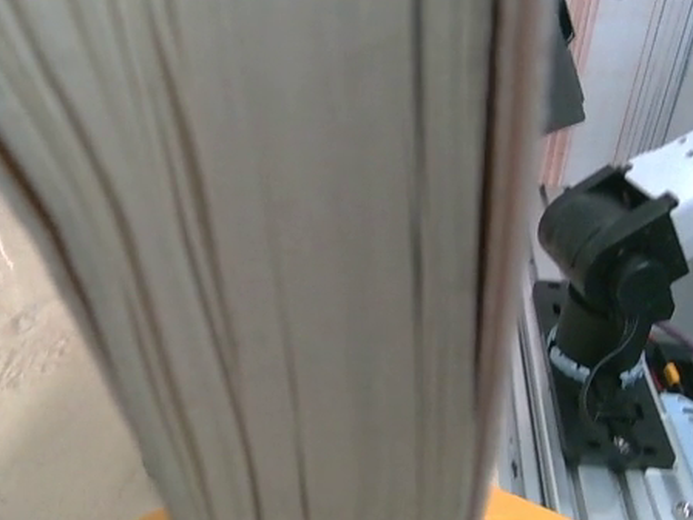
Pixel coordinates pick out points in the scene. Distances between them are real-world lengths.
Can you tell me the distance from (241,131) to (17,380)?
0.495 meters

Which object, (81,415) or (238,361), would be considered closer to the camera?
(238,361)

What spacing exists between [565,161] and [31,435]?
620mm

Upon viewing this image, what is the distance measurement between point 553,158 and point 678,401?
0.356 m

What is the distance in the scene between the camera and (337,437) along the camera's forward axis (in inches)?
2.04

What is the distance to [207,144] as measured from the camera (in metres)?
0.045

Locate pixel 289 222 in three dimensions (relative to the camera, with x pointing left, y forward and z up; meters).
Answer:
(0.004, 0.047, 0.003)

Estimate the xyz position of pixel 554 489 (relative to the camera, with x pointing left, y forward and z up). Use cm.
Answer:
(-13.3, 38.4, -14.7)

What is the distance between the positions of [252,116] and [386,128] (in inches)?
0.40

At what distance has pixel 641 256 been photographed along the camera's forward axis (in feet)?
1.225

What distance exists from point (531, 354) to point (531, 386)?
36 millimetres

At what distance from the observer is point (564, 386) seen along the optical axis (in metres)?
0.450

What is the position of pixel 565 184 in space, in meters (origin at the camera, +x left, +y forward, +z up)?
(-0.265, 0.736, 0.092)

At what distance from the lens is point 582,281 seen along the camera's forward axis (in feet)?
1.273

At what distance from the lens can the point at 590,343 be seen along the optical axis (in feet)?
1.416

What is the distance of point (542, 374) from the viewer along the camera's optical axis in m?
0.472

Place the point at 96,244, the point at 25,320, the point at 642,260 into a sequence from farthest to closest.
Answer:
1. the point at 25,320
2. the point at 642,260
3. the point at 96,244

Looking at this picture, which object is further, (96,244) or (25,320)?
(25,320)

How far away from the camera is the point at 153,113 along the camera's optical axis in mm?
44

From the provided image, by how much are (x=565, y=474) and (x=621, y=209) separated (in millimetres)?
177

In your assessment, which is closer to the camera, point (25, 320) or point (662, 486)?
point (662, 486)

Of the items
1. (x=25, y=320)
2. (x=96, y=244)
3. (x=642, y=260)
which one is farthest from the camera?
(x=25, y=320)

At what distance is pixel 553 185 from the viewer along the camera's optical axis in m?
0.739
